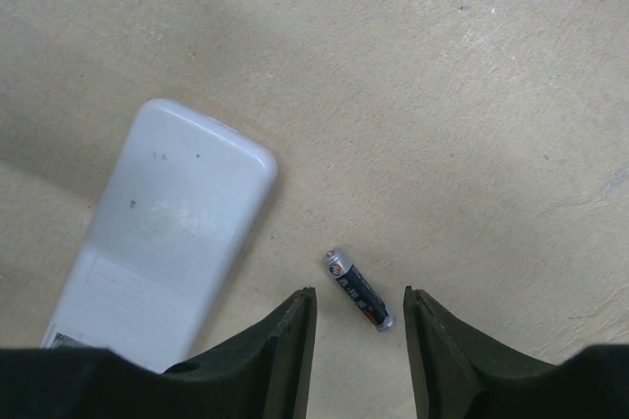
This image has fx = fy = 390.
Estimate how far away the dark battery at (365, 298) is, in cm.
17.3
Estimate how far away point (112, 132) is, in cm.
15.6
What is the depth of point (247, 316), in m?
0.176
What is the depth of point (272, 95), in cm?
15.7
